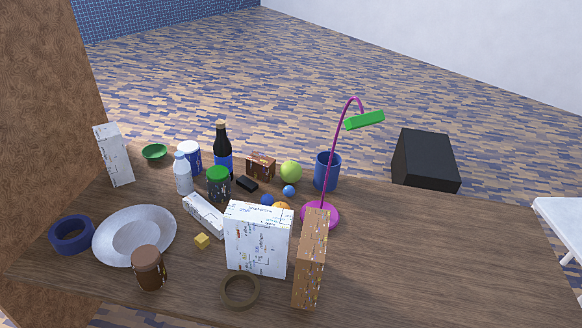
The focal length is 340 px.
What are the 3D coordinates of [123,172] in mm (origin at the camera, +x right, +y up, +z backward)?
(-545, -29, -1120)

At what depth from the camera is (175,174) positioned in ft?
3.522

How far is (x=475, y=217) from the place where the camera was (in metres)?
1.132

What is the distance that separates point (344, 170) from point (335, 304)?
57.73 inches

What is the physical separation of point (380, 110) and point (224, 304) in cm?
59.2

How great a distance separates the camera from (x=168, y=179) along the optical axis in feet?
3.870

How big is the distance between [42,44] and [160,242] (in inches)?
25.89

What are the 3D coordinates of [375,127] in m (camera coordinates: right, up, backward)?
(0.666, 0.283, -2.702)

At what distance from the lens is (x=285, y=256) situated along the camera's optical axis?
84.7 cm

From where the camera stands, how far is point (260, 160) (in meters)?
1.173

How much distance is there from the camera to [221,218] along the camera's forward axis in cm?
100.3

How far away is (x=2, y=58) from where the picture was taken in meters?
0.875

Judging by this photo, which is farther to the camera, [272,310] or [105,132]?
[105,132]

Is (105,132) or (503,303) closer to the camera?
(503,303)

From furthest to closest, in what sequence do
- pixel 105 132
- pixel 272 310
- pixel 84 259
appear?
pixel 105 132 → pixel 84 259 → pixel 272 310

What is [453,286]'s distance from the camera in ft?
3.041

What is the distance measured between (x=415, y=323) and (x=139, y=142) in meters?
1.120

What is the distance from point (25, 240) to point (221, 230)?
60.9 cm

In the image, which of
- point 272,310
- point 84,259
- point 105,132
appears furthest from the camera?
point 105,132

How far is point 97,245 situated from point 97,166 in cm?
47.5

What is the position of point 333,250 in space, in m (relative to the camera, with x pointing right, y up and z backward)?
(0.123, -0.250, -0.993)

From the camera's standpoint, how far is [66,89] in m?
1.097
